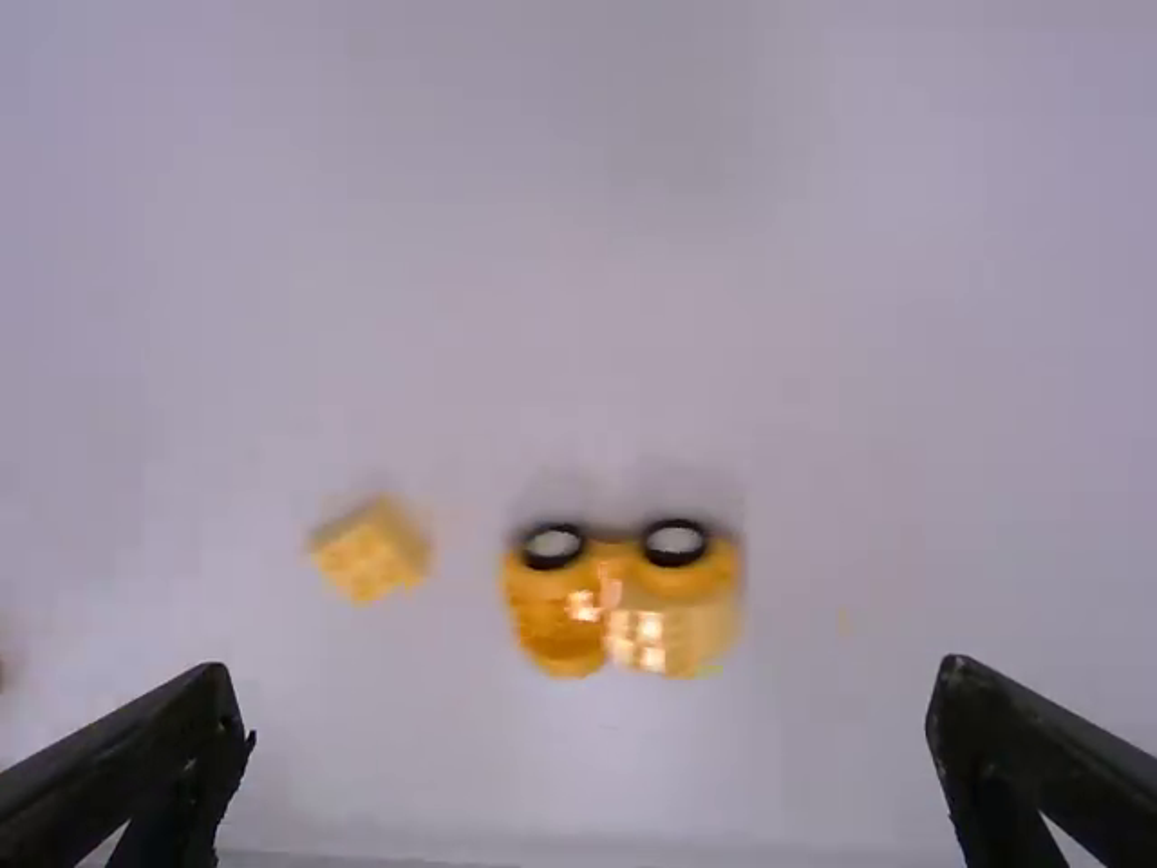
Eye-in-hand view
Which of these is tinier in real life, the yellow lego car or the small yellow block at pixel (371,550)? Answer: small yellow block
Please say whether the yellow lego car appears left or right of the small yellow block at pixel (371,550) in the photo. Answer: right
